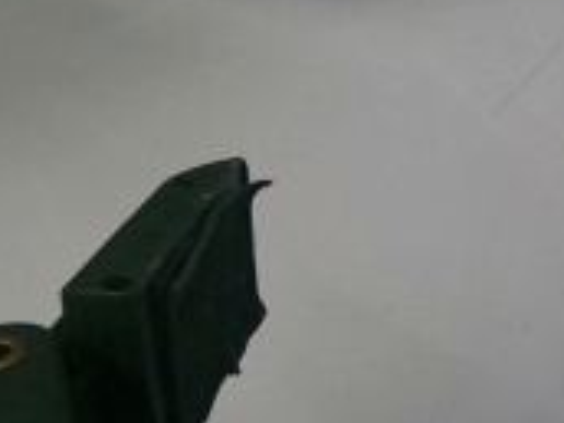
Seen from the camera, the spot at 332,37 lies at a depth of 27.3 cm.
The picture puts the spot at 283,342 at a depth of 17.9 cm.
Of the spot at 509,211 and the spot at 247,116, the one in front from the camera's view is the spot at 509,211.
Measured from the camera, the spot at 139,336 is 7.2 cm away.
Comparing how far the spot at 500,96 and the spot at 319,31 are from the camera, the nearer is the spot at 500,96.
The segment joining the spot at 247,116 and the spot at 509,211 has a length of 10.5 cm.
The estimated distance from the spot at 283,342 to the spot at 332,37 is 13.8 cm.
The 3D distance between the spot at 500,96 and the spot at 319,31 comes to 8.8 cm.
